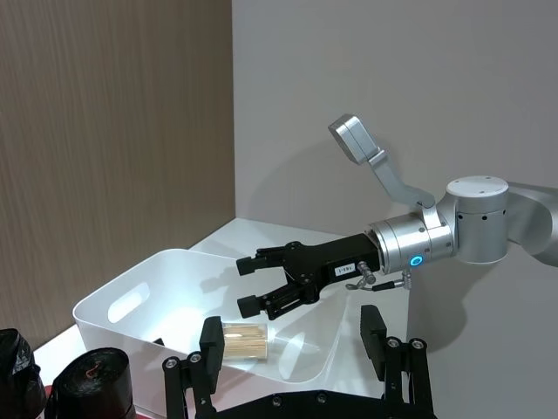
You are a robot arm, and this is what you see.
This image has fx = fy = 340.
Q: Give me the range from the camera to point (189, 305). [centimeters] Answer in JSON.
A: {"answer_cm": 56.4}
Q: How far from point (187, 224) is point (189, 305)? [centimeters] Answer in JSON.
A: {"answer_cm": 26.9}
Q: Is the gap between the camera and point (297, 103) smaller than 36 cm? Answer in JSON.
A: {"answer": false}
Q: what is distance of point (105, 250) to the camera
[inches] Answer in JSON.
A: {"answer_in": 23.2}
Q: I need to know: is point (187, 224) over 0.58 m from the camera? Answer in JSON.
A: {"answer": true}
